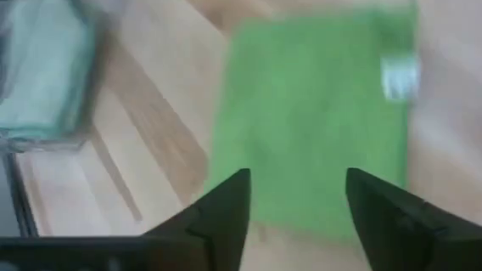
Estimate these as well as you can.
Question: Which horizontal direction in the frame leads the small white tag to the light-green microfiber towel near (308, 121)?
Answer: left

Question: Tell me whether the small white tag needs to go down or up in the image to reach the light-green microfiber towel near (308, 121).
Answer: down

